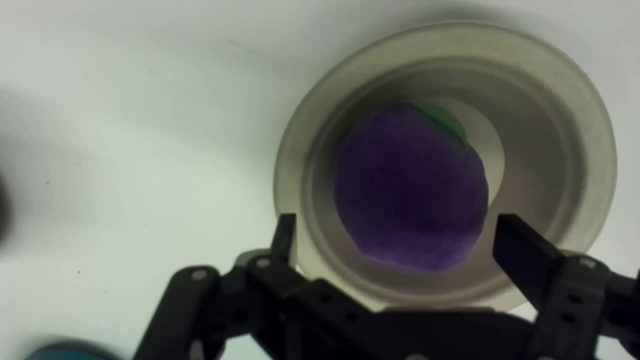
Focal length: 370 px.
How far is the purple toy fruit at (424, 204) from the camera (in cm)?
16.7
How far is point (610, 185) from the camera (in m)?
0.165
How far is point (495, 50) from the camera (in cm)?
15.5
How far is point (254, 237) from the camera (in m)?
0.238
